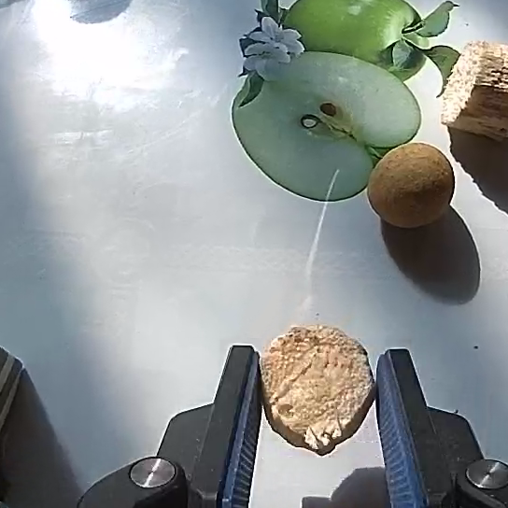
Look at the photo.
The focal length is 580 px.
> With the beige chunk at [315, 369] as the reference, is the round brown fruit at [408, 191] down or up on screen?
Up
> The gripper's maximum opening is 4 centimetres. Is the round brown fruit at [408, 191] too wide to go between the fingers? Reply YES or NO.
NO
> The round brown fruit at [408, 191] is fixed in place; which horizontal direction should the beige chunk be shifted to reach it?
Right
